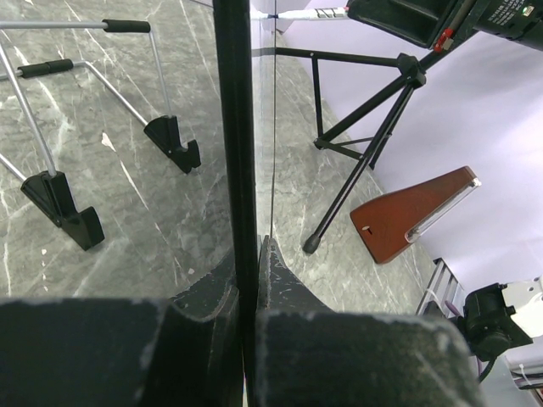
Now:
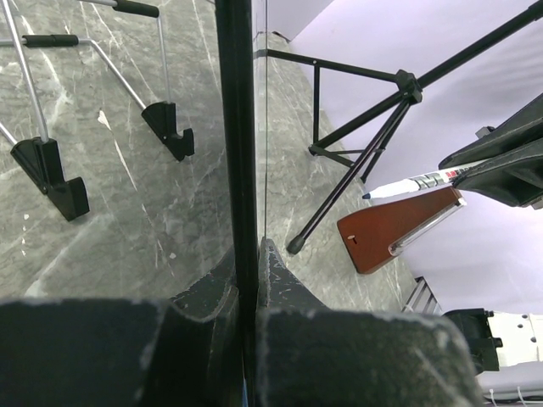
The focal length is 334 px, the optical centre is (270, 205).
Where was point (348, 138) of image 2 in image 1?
[354, 128]
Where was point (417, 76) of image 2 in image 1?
[419, 59]
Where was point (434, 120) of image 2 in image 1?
[439, 99]
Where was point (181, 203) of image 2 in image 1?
[193, 216]
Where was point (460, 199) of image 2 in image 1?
[474, 180]
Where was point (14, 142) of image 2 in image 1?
[23, 178]
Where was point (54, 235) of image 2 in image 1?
[73, 266]
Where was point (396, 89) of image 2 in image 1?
[399, 74]
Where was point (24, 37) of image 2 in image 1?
[19, 69]
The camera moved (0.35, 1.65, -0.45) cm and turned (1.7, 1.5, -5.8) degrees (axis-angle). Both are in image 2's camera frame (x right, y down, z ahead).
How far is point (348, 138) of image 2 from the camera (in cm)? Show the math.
In image 1: (354, 128)
Lens distortion: small
Without the rotation = (354, 128) rotated by (-1.7, -1.5, 5.8) degrees = (351, 147)
Parallax in y = 147 - 138 = 9 px, too small to triangulate
Estimated depth ≈ 85.6 cm
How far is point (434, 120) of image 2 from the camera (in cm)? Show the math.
In image 1: (439, 99)
Lens distortion: small
Without the rotation = (439, 99) rotated by (-1.7, -1.5, 5.8) degrees = (436, 128)
Parallax in y = 128 - 120 = 8 px, too small to triangulate
Estimated depth ≈ 74.2 cm
